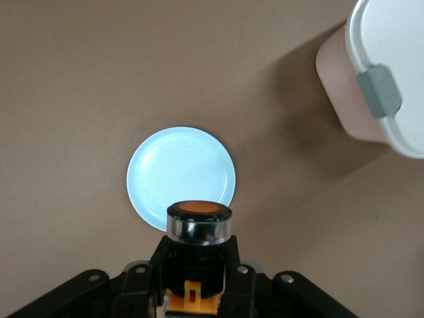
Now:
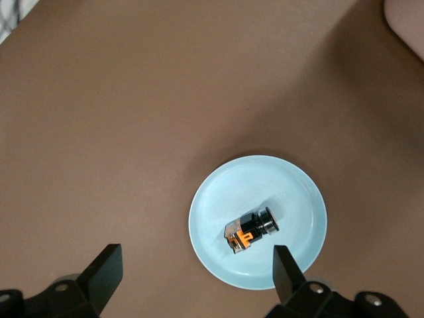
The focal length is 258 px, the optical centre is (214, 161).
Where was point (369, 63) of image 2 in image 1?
[297, 93]
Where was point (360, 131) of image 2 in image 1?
[277, 139]
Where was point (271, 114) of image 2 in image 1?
[218, 104]
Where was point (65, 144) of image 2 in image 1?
[47, 70]
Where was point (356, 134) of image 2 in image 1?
[274, 140]
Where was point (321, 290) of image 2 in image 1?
on the gripper
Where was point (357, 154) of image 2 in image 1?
[270, 155]
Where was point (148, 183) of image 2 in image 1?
[106, 124]
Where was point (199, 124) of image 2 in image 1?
[161, 93]
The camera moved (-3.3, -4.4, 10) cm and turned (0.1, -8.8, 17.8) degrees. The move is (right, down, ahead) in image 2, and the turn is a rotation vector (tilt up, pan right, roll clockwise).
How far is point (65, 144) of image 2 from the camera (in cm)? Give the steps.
In image 1: (47, 70)
Lens distortion: small
Corrected for the turn = (47, 70) rotated by (-0.1, 8.8, -17.8) degrees = (81, 123)
Parallax in y = 123 - 144 = -21 px
Pixels from centre = 123 - 161 = -38 px
Depth = (focal length * move down - pixels from centre * move ahead) / parallax = (258 * (-4.4) - (-38) * 10) / (-21) = (-1135.2 - (-380)) / (-21) = -755.2 / (-21) = 36.0 cm
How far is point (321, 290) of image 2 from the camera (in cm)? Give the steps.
In image 1: it moves with the camera, so can't triangulate
Depth by eye: about 10.2 cm
